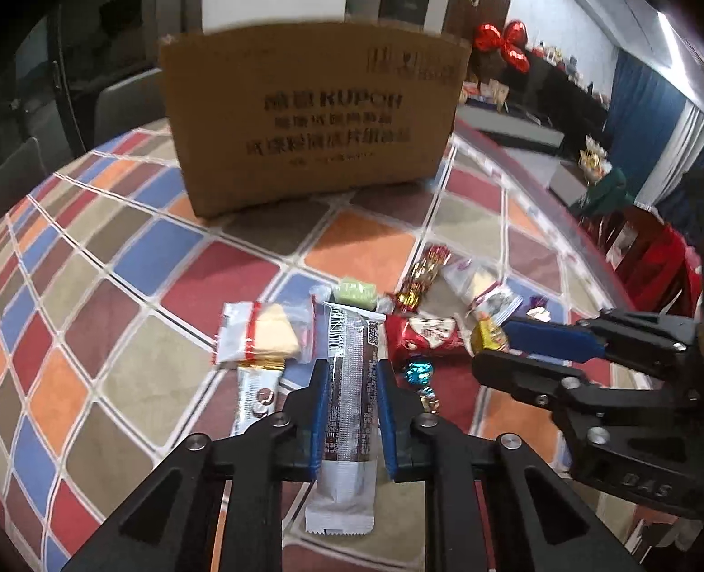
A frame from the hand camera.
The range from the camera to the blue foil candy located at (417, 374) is 139 mm.
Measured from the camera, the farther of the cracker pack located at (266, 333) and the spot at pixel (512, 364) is the cracker pack located at (266, 333).
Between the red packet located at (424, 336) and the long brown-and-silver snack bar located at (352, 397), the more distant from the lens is the red packet.
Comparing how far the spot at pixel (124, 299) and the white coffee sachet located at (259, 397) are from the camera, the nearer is the white coffee sachet located at (259, 397).
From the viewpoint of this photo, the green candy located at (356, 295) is 168 mm away.
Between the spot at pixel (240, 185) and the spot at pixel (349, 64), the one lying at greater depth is the spot at pixel (240, 185).
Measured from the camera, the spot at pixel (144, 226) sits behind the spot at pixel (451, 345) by 54 mm.
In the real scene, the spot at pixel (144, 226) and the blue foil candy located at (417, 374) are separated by 257 mm, point to point.
